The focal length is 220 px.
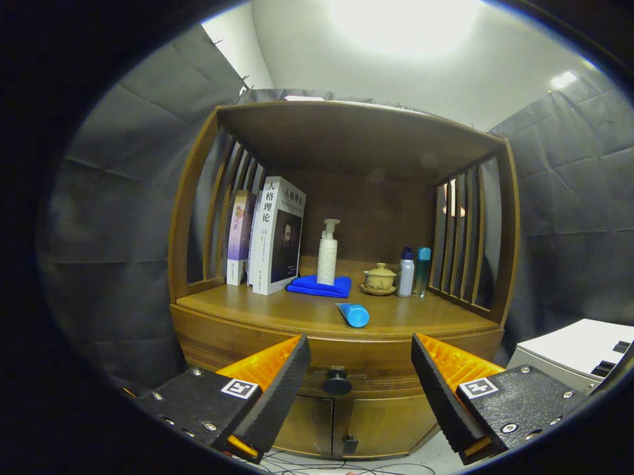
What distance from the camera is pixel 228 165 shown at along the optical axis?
419 millimetres

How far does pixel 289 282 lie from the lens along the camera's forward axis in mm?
516

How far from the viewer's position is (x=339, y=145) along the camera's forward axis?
1.409 ft

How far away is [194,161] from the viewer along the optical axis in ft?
0.962

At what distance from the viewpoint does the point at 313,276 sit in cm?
57.8

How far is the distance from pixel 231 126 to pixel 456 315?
607 millimetres

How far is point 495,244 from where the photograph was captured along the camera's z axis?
85.4 centimetres

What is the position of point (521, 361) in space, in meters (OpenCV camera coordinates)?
(0.467, 0.347, 0.245)

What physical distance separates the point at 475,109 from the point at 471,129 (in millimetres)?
1581

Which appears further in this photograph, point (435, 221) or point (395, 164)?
point (435, 221)

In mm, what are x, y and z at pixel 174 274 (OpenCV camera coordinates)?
(-235, 62, 289)

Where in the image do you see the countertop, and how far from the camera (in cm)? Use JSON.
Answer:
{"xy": [301, 310], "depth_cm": 34.6}

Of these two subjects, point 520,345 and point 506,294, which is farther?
point 520,345

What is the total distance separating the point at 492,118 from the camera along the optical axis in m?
0.994

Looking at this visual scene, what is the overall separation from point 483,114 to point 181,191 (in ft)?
6.438

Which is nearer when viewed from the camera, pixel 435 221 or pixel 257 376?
pixel 257 376

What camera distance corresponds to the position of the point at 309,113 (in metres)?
0.312

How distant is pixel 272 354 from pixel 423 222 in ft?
1.999
